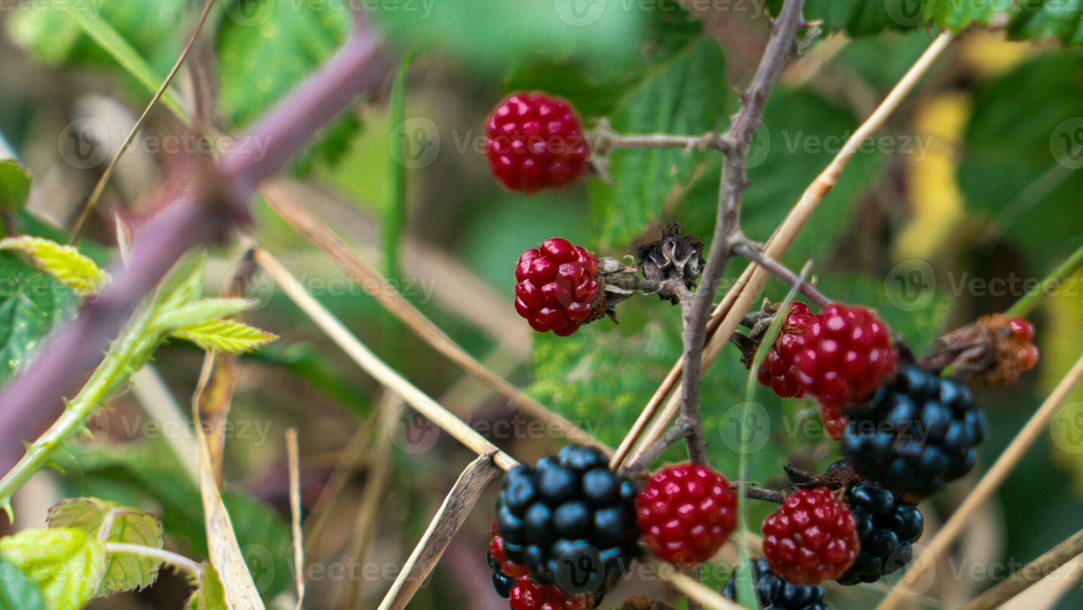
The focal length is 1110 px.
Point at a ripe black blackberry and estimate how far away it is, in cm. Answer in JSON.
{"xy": [570, 520], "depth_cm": 13.6}
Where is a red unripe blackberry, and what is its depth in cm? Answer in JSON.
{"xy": [830, 355], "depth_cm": 13.1}
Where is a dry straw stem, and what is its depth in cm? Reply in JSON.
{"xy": [776, 253], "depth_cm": 16.6}
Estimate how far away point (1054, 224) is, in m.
0.25
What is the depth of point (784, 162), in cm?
23.4
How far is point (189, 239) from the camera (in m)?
0.20
